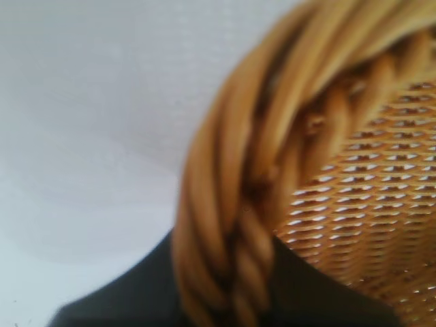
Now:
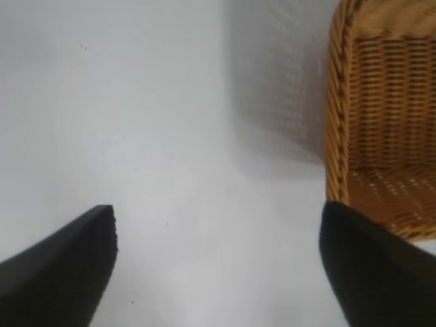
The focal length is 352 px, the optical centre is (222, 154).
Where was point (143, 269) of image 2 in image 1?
out of view
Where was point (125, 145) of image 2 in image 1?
out of view
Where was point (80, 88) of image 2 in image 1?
out of view
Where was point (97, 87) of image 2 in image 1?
out of view
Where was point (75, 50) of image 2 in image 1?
out of view
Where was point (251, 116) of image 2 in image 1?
out of view
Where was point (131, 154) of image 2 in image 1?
out of view
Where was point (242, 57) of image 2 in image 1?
out of view
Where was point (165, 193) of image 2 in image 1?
out of view
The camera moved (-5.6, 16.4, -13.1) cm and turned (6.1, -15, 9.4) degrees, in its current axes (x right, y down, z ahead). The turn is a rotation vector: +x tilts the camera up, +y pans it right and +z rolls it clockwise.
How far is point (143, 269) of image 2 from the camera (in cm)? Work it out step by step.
In image 1: out of view, so can't triangulate
Depth ≈ 29.5 cm
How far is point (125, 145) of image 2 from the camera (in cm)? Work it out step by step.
In image 1: out of view, so can't triangulate
Depth ≈ 28.1 cm
